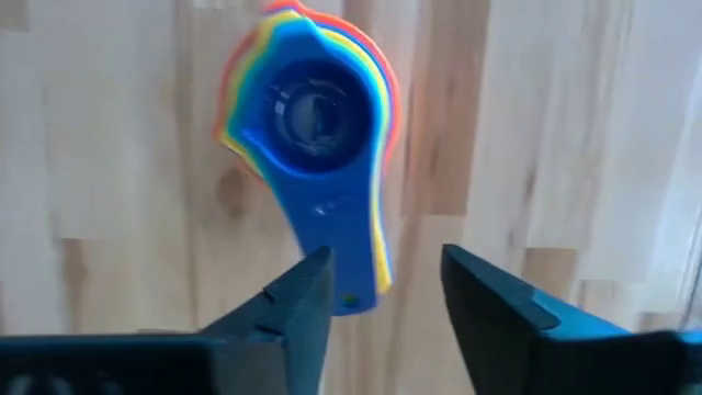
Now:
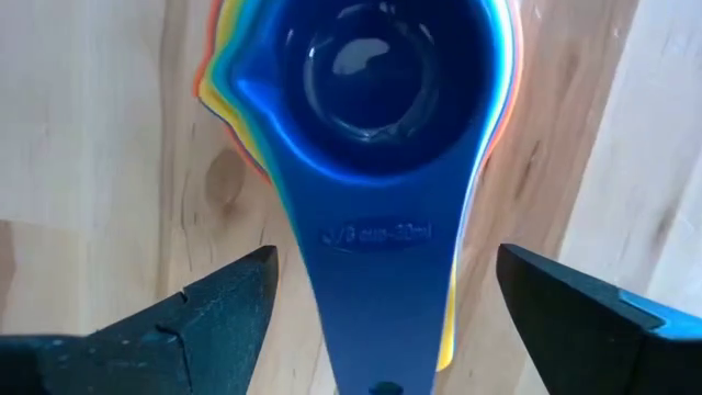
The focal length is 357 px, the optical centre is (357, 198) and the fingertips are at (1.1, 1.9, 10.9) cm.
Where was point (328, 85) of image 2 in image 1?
[290, 124]
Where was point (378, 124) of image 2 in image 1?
[321, 144]
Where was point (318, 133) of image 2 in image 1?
[289, 153]
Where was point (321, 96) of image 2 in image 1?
[289, 132]
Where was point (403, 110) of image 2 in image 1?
[332, 135]
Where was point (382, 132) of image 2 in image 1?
[323, 148]
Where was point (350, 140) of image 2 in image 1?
[307, 155]
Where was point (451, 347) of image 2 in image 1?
[387, 275]
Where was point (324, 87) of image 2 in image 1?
[289, 126]
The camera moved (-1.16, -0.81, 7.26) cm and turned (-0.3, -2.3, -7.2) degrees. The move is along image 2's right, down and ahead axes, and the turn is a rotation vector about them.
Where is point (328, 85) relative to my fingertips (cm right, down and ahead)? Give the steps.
In image 1: (290, 124)
Lens distortion: small
Without the rotation = (290, 124) rotated by (0.3, 2.3, 7.2) degrees = (314, 116)
Shift in y = 116 - 85 = 31 px
Pixels from centre = 116 - 198 = -82 px
Depth = (focal length * move down - pixels from centre * move ahead) / shift = (357 * (-0.81) - (-82) * 7.26) / 31 = (-289.17 - (-595.32)) / 31 = 306.15 / 31 = 9.9 cm
Right of the camera = (x - centre x) * depth / focal length = (328 - 357) * 9.9 / 357 = -0.8 cm
Down from the camera = (y - centre y) * depth / focal length = (85 - 198) * 9.9 / 357 = -3.1 cm
Offset = (right, down, depth) - fingertips = (-0.8, -3.1, 9.9) - (1.1, 1.9, 10.9) = (-1.9, -5.0, -1.0) cm
Between the fingers? no
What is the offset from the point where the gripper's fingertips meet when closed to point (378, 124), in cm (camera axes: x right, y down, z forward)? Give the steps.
In image 1: (321, 144)
Lens distortion: small
Without the rotation = (321, 144) rotated by (0.3, 2.3, 7.2) degrees = (343, 139)
Shift in x = 343 - 378 = -35 px
Pixels from centre = 343 - 357 = -14 px
Depth = (focal length * move right - pixels from centre * move ahead) / shift = (357 * (-1.16) - (-14) * 7.26) / (-35) = (-414.12 - (-101.64)) / (-35) = -312.48 / (-35) = 8.9 cm
Right of the camera = (x - centre x) * depth / focal length = (378 - 357) * 8.9 / 357 = 0.5 cm
Down from the camera = (y - centre y) * depth / focal length = (124 - 198) * 8.9 / 357 = -1.8 cm
Offset = (right, down, depth) - fingertips = (0.5, -1.8, 8.9) - (1.1, 1.9, 10.9) = (-0.6, -3.7, -2.0) cm
Between the fingers? no
